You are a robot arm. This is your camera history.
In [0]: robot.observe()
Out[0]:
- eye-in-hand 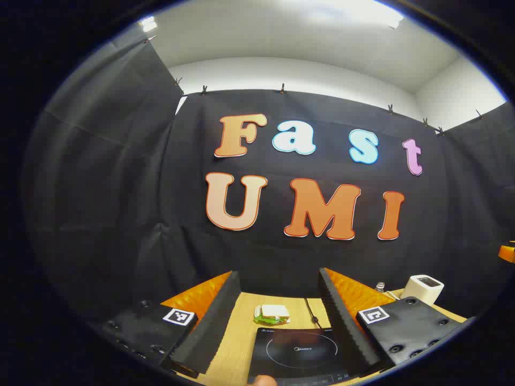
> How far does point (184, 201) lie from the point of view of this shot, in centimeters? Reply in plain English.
From the viewpoint of this photo, point (184, 201) is 87.7 cm away.
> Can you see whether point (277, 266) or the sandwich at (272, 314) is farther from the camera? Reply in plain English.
When point (277, 266) and the sandwich at (272, 314) are compared by camera distance, the farther is point (277, 266).
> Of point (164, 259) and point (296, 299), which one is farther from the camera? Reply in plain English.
In terms of distance to the camera, between point (296, 299) and point (164, 259) the larger belongs to point (164, 259).
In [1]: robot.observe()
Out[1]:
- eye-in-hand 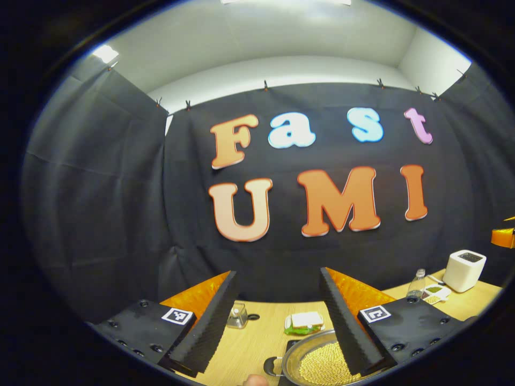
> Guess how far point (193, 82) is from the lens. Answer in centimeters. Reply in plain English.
Point (193, 82) has a depth from the camera of 121.7 cm.
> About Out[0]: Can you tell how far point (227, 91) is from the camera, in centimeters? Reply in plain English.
The camera depth at point (227, 91) is 94.6 cm.
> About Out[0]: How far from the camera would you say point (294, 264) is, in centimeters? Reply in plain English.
Measured from the camera, point (294, 264) is 72.3 cm away.
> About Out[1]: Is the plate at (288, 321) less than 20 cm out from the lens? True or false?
False
